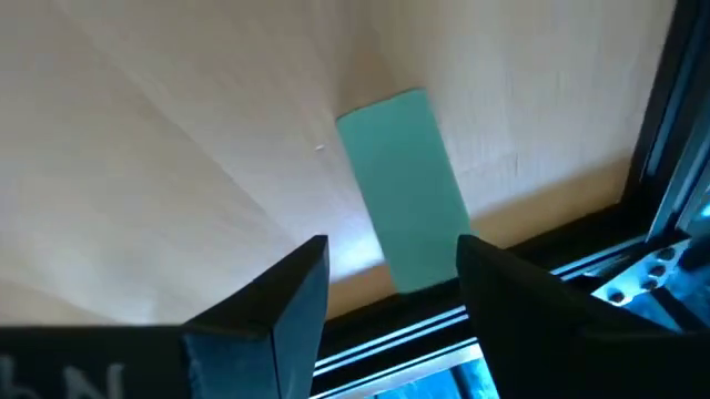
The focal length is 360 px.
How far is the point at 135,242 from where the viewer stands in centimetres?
12.7

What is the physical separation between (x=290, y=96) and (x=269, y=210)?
46 mm

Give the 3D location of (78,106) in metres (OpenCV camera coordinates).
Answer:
(-0.070, -0.024, 0.089)

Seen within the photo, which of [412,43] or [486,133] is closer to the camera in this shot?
[412,43]

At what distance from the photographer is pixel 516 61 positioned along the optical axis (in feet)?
0.358

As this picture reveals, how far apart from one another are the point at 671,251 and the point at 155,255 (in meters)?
0.245

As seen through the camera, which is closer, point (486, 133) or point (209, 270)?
point (486, 133)

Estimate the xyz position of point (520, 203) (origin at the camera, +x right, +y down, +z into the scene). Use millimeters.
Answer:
(77, 1, 163)

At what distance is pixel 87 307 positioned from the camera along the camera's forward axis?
0.147 metres

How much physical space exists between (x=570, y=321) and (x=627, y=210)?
0.516ft

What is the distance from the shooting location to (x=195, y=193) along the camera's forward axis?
0.118 meters

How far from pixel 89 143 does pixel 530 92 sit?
135 millimetres

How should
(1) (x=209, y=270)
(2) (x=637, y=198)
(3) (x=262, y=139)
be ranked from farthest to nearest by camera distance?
(2) (x=637, y=198) > (1) (x=209, y=270) > (3) (x=262, y=139)

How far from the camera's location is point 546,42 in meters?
0.107

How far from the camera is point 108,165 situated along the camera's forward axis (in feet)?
0.338

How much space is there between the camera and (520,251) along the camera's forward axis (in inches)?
7.36

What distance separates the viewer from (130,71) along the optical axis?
0.086 metres
